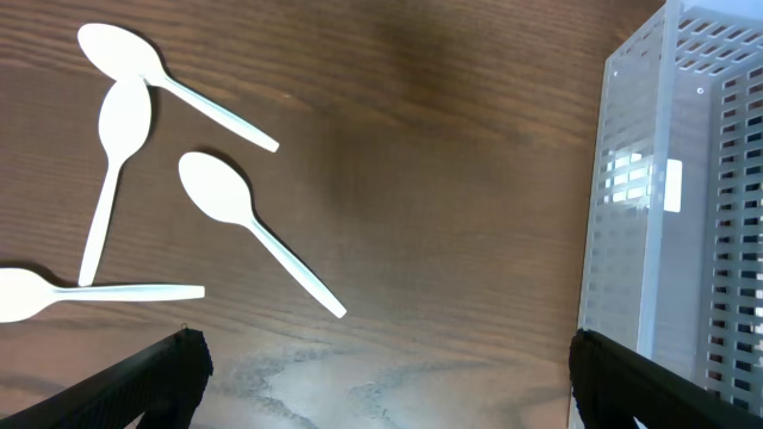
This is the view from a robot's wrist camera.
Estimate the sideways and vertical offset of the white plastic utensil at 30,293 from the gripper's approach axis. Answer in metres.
0.257 to the left / 0.102 down
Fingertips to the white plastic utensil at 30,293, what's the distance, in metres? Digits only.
0.316
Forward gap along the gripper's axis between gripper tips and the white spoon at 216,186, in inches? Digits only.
8.1
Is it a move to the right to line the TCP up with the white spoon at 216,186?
no
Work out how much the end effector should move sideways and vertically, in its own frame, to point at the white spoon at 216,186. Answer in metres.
0.129 to the left / 0.039 down
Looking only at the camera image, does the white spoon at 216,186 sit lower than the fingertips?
no
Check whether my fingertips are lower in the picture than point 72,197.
yes
